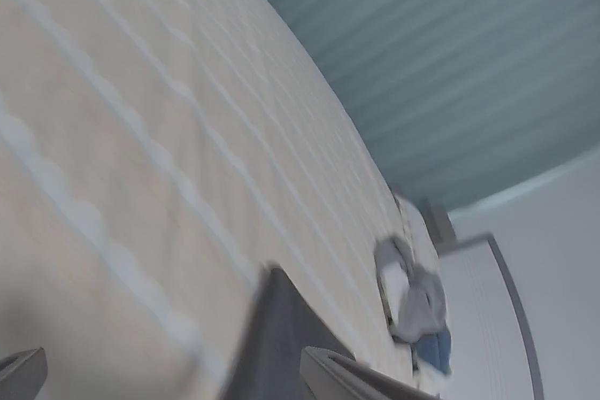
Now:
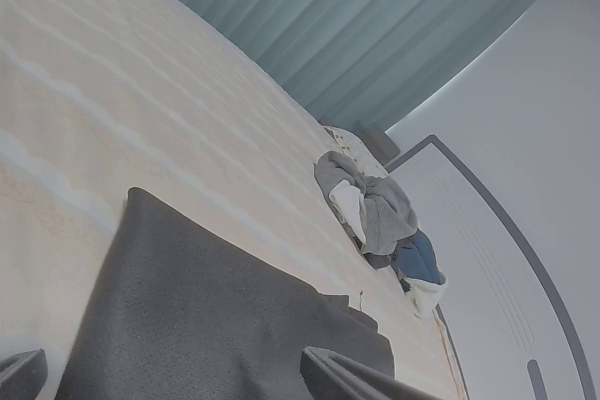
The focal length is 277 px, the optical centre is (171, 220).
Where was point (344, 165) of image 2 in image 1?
[401, 249]
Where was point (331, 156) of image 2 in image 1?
[393, 239]
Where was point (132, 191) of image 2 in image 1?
[275, 268]
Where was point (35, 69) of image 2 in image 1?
[219, 141]
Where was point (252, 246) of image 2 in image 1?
[320, 313]
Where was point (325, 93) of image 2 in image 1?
[406, 163]
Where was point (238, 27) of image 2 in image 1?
[345, 75]
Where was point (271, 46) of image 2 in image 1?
[369, 100]
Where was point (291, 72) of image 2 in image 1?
[381, 130]
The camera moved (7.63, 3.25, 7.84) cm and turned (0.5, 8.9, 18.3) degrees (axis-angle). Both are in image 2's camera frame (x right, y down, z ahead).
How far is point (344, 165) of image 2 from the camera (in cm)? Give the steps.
In image 1: (401, 249)
Lens distortion: too large to triangulate
Estimated depth ≈ 49.7 cm
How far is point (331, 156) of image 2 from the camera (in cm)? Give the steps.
In image 1: (393, 239)
Lens distortion: too large to triangulate
Estimated depth ≈ 50.8 cm
